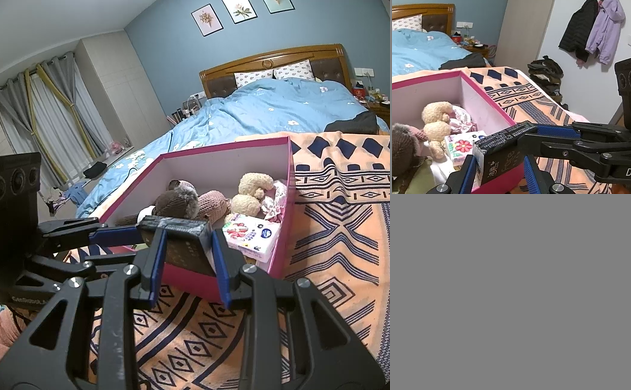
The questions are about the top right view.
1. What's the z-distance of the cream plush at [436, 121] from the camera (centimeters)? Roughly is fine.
27 cm
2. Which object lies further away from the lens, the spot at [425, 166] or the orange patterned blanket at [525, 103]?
the orange patterned blanket at [525, 103]
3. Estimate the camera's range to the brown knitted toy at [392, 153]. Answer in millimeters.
129 mm
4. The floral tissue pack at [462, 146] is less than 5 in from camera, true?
no
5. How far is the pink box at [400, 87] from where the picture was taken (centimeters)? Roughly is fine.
23 cm
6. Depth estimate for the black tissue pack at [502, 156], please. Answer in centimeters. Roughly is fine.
12 cm
